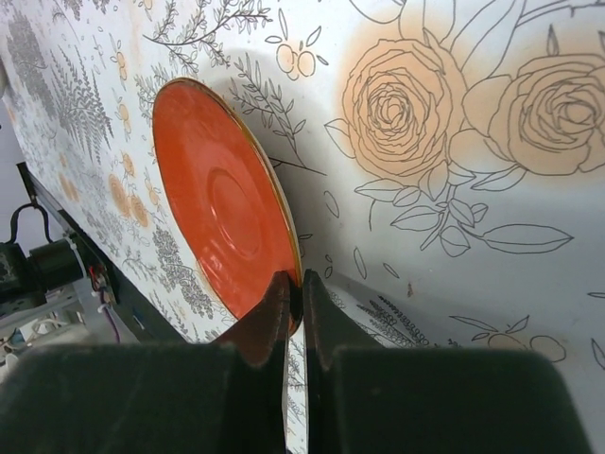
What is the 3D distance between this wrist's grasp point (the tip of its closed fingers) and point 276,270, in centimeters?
1.2

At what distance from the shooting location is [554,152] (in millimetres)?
83

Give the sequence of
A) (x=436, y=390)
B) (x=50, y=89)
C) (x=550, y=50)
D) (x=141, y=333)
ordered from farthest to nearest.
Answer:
(x=141, y=333), (x=50, y=89), (x=550, y=50), (x=436, y=390)

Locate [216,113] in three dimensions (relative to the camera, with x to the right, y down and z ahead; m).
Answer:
(-0.033, -0.045, 0.141)

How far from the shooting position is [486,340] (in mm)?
113

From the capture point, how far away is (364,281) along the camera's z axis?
0.142m

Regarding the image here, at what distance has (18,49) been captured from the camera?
0.402 meters

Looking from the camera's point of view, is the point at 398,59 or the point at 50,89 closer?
the point at 398,59

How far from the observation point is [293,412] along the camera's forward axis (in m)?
0.226

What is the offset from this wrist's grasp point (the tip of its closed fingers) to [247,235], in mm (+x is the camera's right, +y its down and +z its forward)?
(-25, -17, 27)

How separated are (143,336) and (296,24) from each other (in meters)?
0.437

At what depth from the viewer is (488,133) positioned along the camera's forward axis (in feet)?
0.301

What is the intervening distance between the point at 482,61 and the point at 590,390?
88 millimetres

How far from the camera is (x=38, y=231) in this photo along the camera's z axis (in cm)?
75.6

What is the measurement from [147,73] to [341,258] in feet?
0.510

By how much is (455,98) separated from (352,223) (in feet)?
0.184

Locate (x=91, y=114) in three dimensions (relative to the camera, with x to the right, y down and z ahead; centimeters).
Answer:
(-17.5, -9.6, 30.4)

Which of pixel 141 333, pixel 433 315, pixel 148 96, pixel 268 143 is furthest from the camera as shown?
pixel 141 333

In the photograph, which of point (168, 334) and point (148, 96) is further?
point (168, 334)

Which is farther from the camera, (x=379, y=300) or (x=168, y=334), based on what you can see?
(x=168, y=334)

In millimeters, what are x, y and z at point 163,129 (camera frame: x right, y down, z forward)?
(-67, -49, 177)

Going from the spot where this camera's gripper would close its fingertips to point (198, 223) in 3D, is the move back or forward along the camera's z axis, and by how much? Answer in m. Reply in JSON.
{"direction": "forward", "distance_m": 0.050}

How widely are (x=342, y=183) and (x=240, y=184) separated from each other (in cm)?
5.2

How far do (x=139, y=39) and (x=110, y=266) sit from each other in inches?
13.02

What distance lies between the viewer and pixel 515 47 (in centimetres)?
8.1

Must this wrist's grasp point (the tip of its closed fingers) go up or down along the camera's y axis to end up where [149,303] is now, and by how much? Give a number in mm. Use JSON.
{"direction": "down", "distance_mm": 55}

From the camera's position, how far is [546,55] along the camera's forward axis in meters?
0.078
